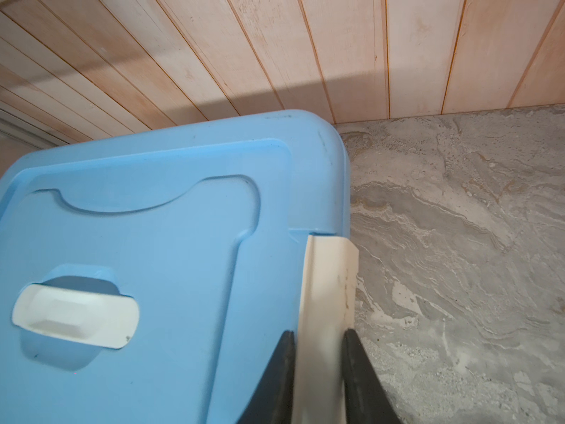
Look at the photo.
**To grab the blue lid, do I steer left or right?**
Should be left.

